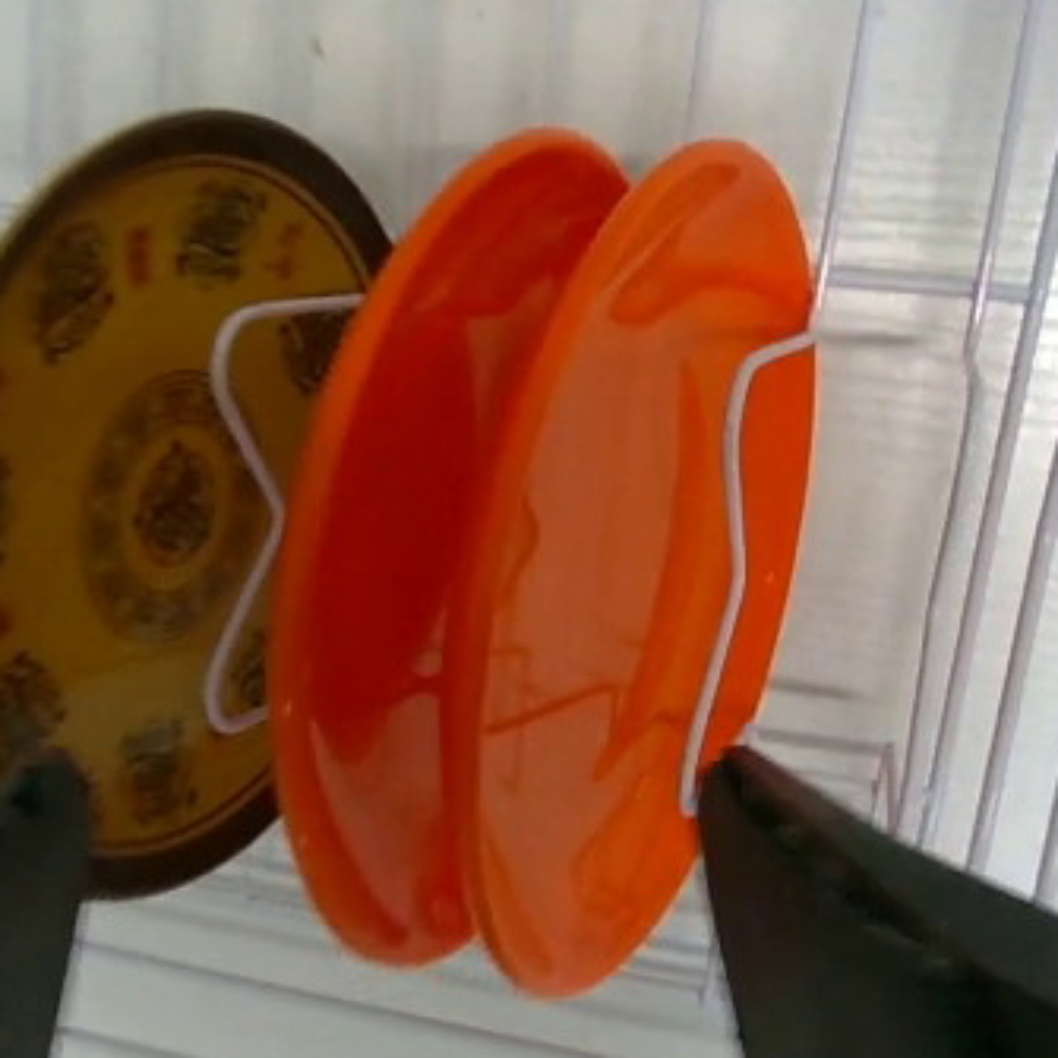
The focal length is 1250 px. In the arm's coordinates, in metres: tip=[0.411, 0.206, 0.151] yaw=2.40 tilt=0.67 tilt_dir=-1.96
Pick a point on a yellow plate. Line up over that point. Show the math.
Yellow plate: pixel (93, 506)
Going straight down, the gripper lands at: (433, 717)
Gap right in the picture: about -0.076 m
Gap up in the picture: about 0.019 m
Picture right, in the arm's axes = (cos(yaw), sin(yaw)) = (cos(2.40), sin(2.40)) = (-0.737, 0.675)
Picture up, in the arm's axes = (-sin(yaw), cos(yaw)) = (-0.675, -0.737)
Move = gap right * picture right + gap up * picture up = -0.076 * (-0.737, 0.675) + 0.019 * (-0.675, -0.737) = (0.043, -0.065) m
Goal = tip + move = (0.411, 0.206) + (0.043, -0.065) = (0.454, 0.141) m
Distance to move = sqrt(0.043^2 + (-0.065)^2) = 0.078 m
Already lined up (within 0.02 m)? 0.078 >= 0.02, so no
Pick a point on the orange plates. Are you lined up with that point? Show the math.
Orange plates: pixel (566, 573)
Going straight down, the gripper lands at: (433, 717)
Gap right in the picture: about 0.014 m
Gap up in the picture: about 0.016 m
Picture right, in the arm's axes = (cos(yaw), sin(yaw)) = (cos(2.40), sin(2.40)) = (-0.737, 0.675)
Picture up, in the arm's axes = (-sin(yaw), cos(yaw)) = (-0.675, -0.737)
Move = gap right * picture right + gap up * picture up = 0.014 * (-0.737, 0.675) + 0.016 * (-0.675, -0.737) = (-0.021, -0.002) m
Goal = tip + move = (0.411, 0.206) + (-0.021, -0.002) = (0.390, 0.204) m
Distance to move = sqrt((-0.021)^2 + (-0.002)^2) = 0.021 m
Lined up (within 0.02 m)? 0.021 >= 0.02, so no
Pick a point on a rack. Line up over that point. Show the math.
Rack: pixel (1024, 292)
Going straight down, the gripper lands at: (433, 717)
Gap right in the picture: about 0.097 m
Gap up in the picture: about 0.057 m
Picture right, in the arm's axes = (cos(yaw), sin(yaw)) = (cos(2.40), sin(2.40)) = (-0.737, 0.675)
Picture up, in the arm's axes = (-sin(yaw), cos(yaw)) = (-0.675, -0.737)
Move = gap right * picture right + gap up * picture up = 0.097 * (-0.737, 0.675) + 0.057 * (-0.675, -0.737) = (-0.110, 0.023) m
Goal = tip + move = (0.411, 0.206) + (-0.110, 0.023) = (0.301, 0.229) m
Distance to move = sqrt((-0.110)^2 + 0.023^2) = 0.112 m
Already lined up (within 0.02 m)? 0.112 >= 0.02, so no
